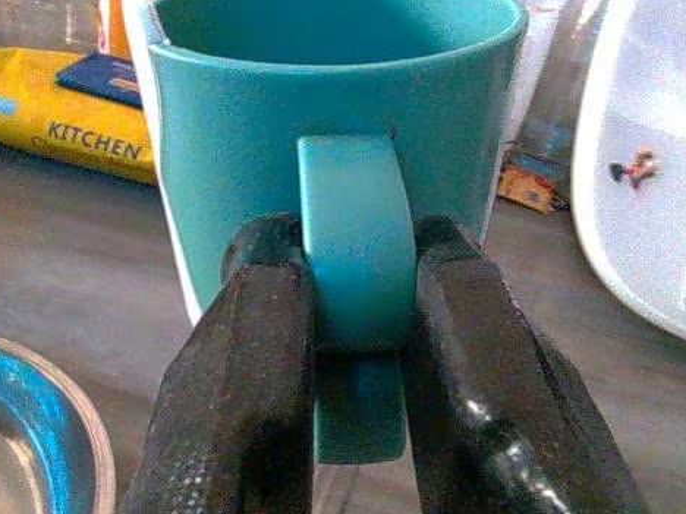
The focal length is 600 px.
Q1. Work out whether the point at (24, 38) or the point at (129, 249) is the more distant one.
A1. the point at (24, 38)

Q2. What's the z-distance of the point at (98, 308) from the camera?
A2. 0.273 metres

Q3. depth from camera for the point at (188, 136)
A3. 0.101 metres

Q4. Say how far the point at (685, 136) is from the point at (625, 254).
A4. 0.080 metres

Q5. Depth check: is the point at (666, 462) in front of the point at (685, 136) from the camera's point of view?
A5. yes

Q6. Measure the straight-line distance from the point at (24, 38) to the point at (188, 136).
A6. 0.668 metres

